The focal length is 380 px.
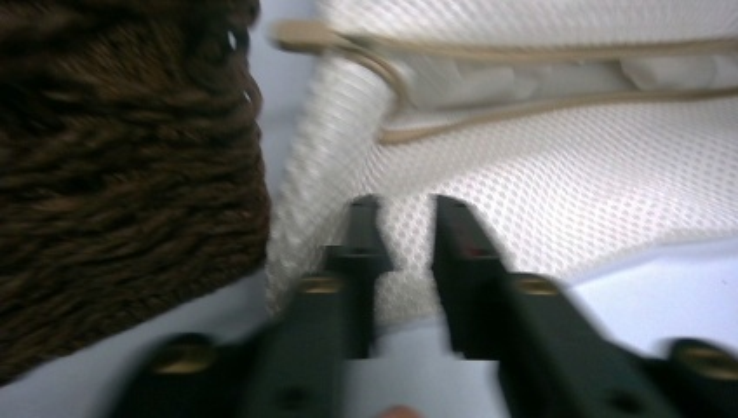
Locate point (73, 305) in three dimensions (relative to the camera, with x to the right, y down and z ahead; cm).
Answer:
(-6.3, 2.1, 8.0)

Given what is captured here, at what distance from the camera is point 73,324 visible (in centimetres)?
8.5

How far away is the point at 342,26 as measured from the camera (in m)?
0.100

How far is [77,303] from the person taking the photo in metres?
0.080

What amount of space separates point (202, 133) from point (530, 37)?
4.34 inches

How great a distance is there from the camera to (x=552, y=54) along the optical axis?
0.134 meters

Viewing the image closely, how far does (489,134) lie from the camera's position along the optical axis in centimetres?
14.2

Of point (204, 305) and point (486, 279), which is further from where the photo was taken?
point (204, 305)

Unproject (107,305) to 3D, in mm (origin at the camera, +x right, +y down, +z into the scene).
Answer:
(-60, 22, 86)

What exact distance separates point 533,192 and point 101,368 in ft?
0.448

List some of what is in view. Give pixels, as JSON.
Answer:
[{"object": "mesh hem", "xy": [404, 239]}]

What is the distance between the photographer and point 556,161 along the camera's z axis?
0.463ft

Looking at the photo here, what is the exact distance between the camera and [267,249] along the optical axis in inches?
3.60

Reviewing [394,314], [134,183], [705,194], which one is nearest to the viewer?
[134,183]

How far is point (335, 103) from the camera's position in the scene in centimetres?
10.3

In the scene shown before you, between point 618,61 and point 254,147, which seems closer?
point 254,147

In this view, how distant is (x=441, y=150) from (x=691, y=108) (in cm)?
12.6

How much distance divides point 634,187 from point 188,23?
0.499 feet
